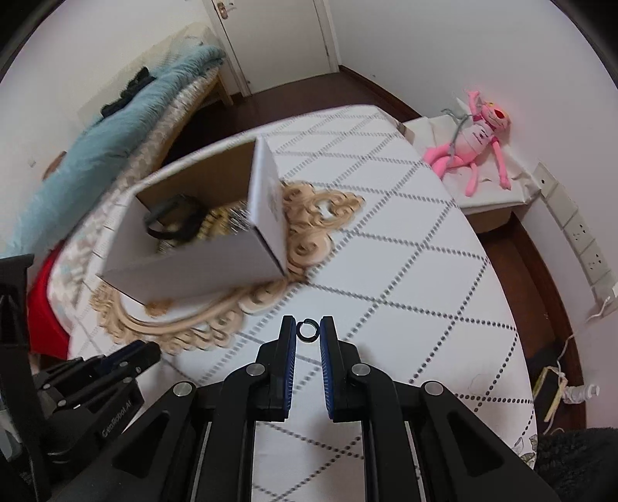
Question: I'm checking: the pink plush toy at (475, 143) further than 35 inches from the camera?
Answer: No

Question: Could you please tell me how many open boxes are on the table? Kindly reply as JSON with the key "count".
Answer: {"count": 1}

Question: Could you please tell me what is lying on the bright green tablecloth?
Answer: The tablecloth is actually white with a dark patterned grid, and an open box and a small dark ring are on it.

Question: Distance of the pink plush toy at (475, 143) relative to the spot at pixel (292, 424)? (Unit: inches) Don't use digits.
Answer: Thirty inches

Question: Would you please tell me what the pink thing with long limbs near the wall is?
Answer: A plush toy

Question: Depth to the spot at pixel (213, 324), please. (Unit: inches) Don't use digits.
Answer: Seven inches

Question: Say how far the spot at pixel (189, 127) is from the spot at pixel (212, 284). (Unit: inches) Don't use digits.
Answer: Eighty-five inches

